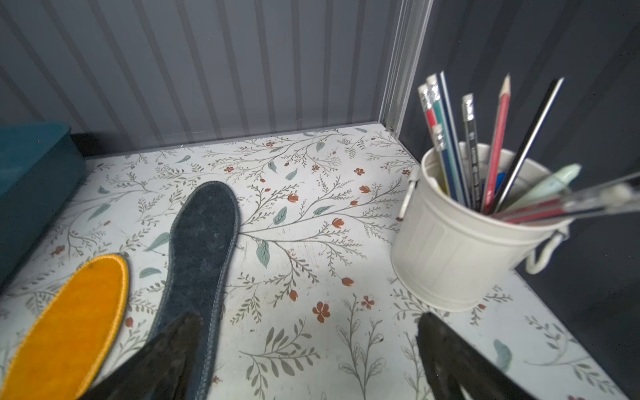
**Gripper-to-orange insole at (61, 353) alignment offset, please. Reply in plain English.**
Slide 8 in to the left and 4 in down.

**Robot self-check: advance 1 in in gripper direction; still short of the orange insole at (61, 353)?**
yep

**Please say distance from gripper finger tip until the white pencil bucket at (456, 249). Reply in plain English.**
I'd put it at 5 in.

